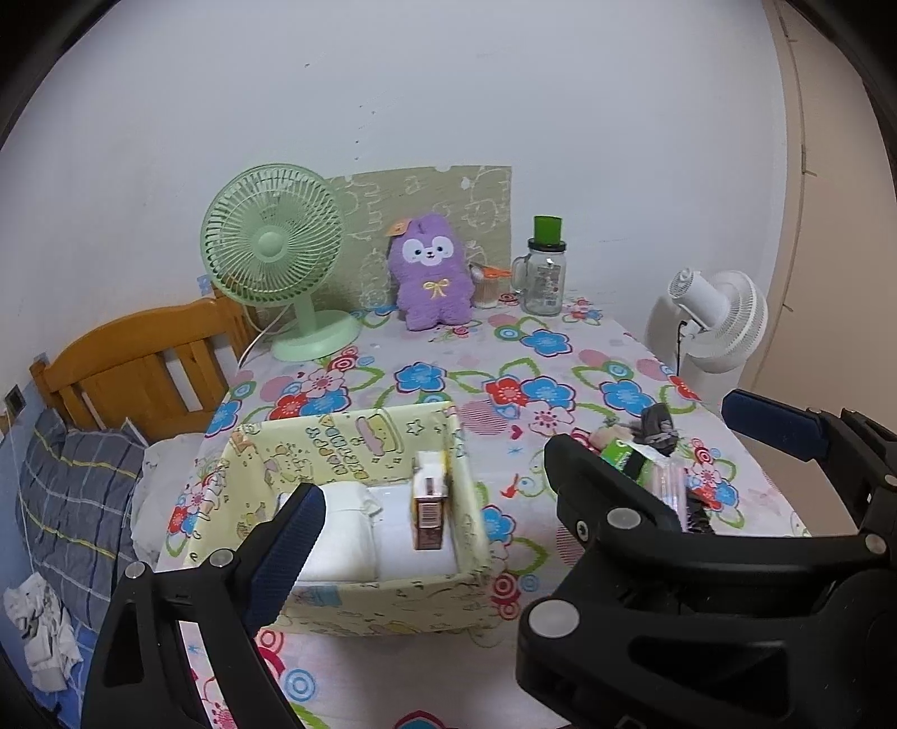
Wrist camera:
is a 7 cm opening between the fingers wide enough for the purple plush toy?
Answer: No.
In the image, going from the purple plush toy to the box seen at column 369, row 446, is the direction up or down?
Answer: Down.
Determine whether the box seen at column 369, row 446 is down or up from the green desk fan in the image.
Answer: Down.
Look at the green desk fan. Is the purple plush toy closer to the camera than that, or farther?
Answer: Farther.
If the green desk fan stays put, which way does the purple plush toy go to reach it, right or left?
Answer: Left.
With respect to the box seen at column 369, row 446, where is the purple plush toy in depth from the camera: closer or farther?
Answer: Farther.
